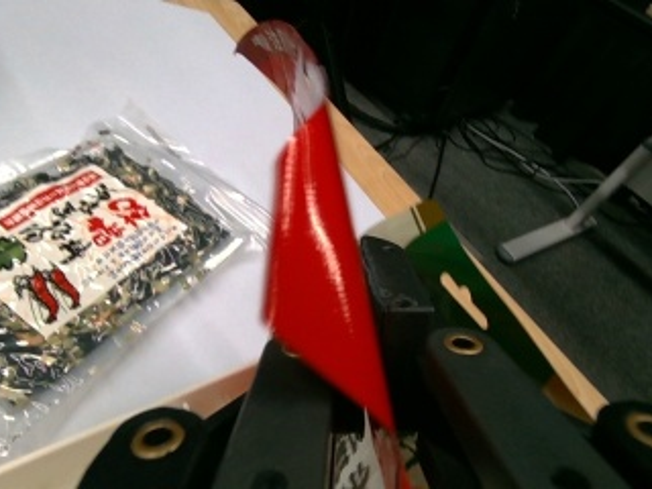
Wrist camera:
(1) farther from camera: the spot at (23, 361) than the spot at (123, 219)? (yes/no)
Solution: No
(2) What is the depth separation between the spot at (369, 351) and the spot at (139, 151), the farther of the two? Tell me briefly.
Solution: Something like 30.6 centimeters.
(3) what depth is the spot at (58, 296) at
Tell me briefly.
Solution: 27.3 centimeters, roughly.
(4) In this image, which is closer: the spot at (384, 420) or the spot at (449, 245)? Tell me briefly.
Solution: That would be the spot at (384, 420).
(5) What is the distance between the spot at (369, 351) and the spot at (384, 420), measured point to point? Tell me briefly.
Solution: Close to 1.1 centimeters.
